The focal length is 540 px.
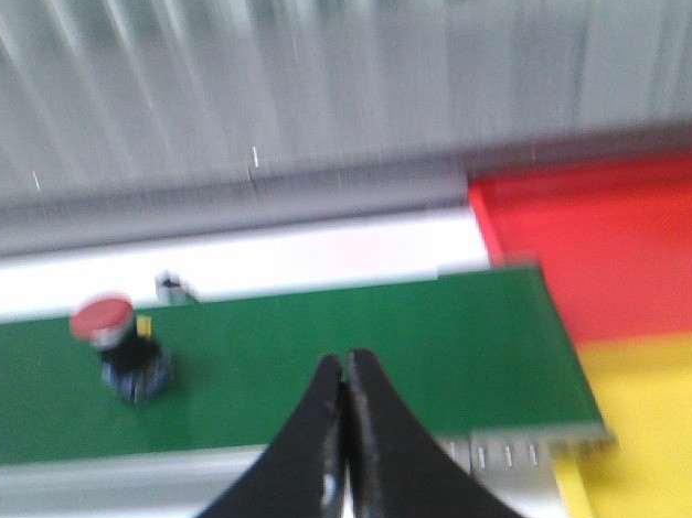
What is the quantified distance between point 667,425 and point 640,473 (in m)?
0.043

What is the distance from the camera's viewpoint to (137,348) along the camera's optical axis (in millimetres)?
361

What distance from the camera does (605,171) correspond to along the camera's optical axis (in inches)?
21.43

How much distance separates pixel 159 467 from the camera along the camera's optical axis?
333 millimetres

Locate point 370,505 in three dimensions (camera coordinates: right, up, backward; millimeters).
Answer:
(3, -31, -69)

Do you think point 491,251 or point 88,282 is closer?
point 491,251

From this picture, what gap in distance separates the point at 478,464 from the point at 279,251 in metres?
0.334

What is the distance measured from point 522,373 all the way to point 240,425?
0.180m

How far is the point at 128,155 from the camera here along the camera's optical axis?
0.627 m

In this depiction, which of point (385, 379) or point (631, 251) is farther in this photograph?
point (631, 251)

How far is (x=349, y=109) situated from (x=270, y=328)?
0.293 m

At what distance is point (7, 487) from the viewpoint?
1.117ft

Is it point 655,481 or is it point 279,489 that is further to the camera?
point 655,481

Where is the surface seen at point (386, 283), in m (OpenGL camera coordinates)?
(0.032, -0.019, -0.419)

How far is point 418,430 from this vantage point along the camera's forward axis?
0.269 feet

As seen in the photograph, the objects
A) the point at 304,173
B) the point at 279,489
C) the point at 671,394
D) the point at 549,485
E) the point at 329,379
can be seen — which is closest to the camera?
the point at 279,489

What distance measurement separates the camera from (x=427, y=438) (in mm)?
80

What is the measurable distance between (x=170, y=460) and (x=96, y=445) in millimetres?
53

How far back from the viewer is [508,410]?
1.052ft

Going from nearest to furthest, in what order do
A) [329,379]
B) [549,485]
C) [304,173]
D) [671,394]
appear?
[329,379], [549,485], [671,394], [304,173]

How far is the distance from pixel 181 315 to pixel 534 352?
10.42 inches

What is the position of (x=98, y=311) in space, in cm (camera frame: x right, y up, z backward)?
(-16.4, -3.5, -36.2)

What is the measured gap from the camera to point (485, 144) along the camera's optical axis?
52.5 cm
